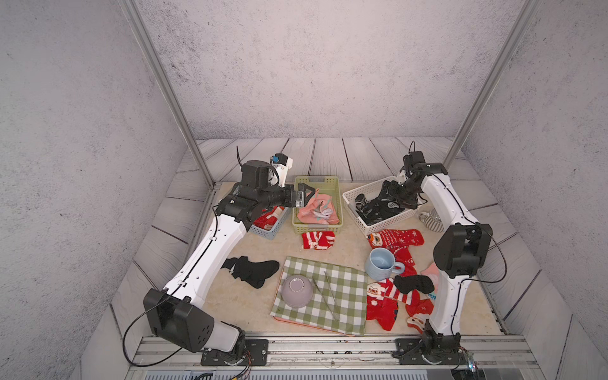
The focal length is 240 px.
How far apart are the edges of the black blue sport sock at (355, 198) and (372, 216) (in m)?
0.111
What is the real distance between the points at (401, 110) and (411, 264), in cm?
61.7
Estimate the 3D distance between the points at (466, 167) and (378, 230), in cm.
47.3
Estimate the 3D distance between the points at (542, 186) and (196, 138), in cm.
127.4
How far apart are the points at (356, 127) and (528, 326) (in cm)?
91.5
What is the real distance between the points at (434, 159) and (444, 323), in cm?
79.9
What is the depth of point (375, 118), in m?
1.011
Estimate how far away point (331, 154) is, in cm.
115.0
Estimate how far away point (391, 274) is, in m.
0.907
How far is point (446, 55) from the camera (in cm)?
82.8
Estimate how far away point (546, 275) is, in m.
0.699
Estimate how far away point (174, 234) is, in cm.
94.5
